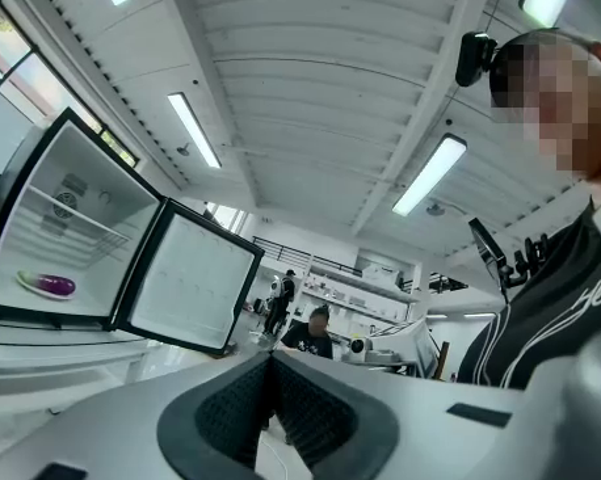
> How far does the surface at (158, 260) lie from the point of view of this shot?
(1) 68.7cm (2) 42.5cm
(2)
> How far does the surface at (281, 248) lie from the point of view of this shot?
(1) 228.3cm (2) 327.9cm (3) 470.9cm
(2)
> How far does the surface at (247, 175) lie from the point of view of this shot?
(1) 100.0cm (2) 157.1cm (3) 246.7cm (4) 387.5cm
(3)
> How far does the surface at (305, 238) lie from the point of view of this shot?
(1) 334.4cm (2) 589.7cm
(1)
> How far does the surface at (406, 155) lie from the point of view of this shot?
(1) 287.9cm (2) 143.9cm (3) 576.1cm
(2)
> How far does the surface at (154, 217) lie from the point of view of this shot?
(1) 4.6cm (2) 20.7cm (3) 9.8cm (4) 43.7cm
(4)
